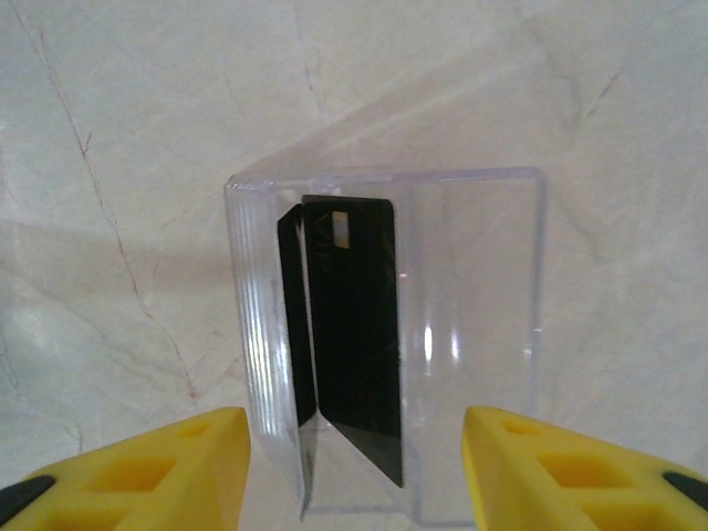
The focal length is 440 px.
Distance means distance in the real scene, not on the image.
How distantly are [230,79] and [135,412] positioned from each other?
0.129 m

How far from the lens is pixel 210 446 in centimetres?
7.3

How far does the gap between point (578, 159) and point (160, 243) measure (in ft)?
0.532

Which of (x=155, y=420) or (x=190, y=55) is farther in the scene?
(x=155, y=420)

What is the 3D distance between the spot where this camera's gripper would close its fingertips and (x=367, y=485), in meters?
0.115

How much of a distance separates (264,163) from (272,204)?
0.015 m

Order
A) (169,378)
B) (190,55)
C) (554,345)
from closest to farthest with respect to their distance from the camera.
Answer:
(190,55) → (169,378) → (554,345)

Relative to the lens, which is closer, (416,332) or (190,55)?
(190,55)

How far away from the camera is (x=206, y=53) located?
14.4 centimetres

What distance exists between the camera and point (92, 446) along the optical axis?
6.63 inches

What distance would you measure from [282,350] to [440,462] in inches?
3.54

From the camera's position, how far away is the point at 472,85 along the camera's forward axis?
0.520ft

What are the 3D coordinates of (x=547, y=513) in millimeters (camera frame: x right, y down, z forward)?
(26, 32, 56)

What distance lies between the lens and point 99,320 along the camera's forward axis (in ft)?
0.519

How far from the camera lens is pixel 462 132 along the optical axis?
16.2 cm

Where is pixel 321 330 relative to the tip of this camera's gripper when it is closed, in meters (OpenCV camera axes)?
(-0.011, -0.013, 0.056)

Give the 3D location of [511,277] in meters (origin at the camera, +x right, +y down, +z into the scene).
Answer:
(0.067, 0.004, 0.178)

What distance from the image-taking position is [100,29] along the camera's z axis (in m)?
0.138

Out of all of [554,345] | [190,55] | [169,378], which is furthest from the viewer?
[554,345]

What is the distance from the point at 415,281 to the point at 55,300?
133mm

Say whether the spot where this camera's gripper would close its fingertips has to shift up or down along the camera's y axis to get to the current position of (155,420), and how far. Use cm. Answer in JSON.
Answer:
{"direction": "down", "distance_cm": 2.5}

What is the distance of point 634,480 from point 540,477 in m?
0.013

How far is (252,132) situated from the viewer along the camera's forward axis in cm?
15.1

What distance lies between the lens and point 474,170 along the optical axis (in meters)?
0.166

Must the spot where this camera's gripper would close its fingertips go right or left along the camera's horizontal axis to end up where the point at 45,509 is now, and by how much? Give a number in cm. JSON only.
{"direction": "left", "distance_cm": 4.1}

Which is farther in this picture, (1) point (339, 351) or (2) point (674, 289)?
(2) point (674, 289)

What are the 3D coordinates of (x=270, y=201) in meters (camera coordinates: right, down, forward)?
(-0.028, -0.024, 0.157)
